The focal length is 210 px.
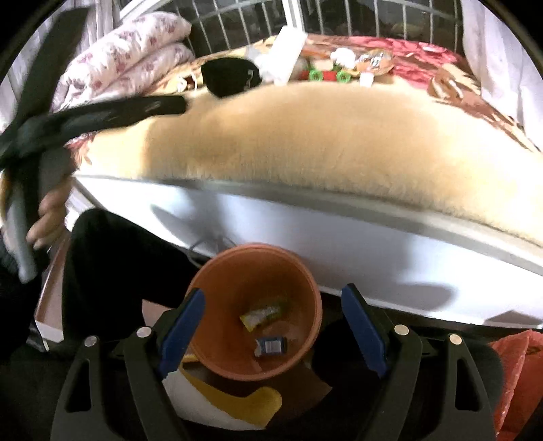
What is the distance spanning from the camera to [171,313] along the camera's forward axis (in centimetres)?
8.5

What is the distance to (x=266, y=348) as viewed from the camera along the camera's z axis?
0.46 m

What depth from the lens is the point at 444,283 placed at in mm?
247

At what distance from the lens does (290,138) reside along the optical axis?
140 millimetres

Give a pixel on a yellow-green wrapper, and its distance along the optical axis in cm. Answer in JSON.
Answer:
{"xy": [263, 310], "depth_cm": 51.6}

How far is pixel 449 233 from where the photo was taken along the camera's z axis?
0.14m

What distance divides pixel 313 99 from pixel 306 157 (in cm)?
6.3

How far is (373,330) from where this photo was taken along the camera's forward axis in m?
0.07

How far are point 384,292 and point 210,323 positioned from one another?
0.37m

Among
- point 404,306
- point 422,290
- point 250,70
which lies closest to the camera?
point 250,70

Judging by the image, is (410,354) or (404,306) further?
(404,306)

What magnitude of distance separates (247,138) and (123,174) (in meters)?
0.22

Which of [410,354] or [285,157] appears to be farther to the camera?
[285,157]

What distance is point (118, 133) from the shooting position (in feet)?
0.81

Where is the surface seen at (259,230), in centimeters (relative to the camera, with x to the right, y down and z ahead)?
(-2.3, -0.8, 33.7)

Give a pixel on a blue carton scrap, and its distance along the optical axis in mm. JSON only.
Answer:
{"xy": [272, 346], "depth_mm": 463}

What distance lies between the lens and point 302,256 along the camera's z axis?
0.36 m

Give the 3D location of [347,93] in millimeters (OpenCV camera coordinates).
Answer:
(69, -131, 151)

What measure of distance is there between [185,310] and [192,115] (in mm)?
192
